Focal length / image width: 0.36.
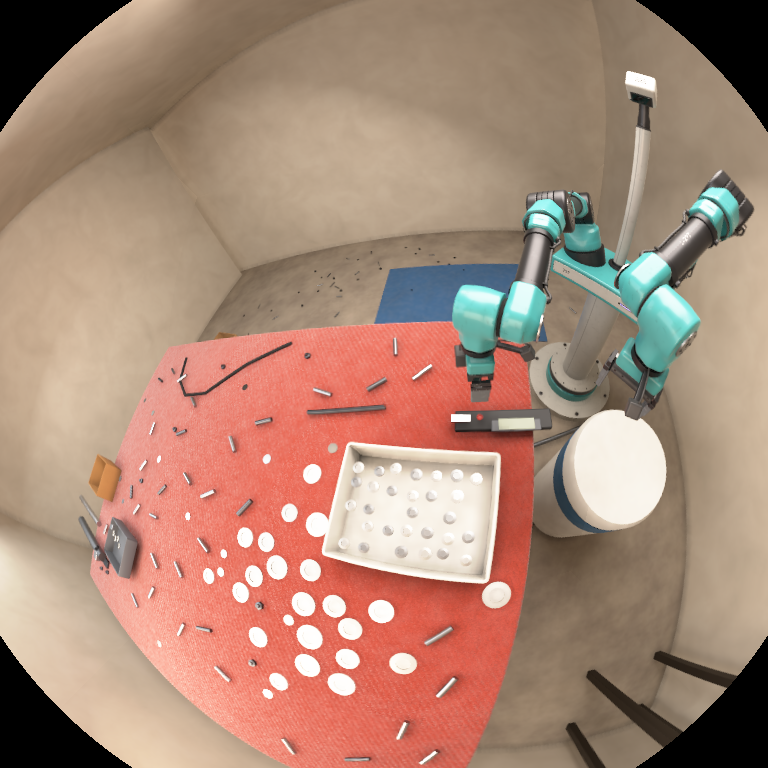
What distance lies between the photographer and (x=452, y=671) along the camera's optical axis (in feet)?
1.20

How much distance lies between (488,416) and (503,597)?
1.478 feet

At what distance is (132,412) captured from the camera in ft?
6.54

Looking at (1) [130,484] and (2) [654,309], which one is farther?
(1) [130,484]

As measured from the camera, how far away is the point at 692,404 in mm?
857

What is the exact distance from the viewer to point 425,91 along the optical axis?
53.30 inches

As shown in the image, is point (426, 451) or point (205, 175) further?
point (205, 175)

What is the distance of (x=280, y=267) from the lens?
3141 millimetres

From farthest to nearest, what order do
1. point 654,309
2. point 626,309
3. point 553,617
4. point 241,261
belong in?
point 241,261 → point 553,617 → point 626,309 → point 654,309

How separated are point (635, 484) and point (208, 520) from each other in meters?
1.37

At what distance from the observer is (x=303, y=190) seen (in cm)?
239.3

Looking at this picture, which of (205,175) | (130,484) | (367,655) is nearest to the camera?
(367,655)

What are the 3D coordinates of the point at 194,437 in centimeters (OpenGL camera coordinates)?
(-77.6, -21.9, -93.5)

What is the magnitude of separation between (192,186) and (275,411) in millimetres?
3580

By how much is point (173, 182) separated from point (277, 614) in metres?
4.03

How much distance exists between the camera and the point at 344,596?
52.8 centimetres

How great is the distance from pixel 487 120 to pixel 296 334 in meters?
2.43

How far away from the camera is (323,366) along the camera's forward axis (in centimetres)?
93.9

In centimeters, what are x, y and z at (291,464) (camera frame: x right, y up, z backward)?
(-27.4, -23.8, -76.5)

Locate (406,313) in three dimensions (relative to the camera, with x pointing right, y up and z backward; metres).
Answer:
(0.170, 0.532, -2.038)

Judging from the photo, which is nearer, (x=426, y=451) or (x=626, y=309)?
(x=426, y=451)

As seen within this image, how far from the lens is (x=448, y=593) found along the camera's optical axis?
48.3 centimetres

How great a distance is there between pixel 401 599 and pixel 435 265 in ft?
7.90
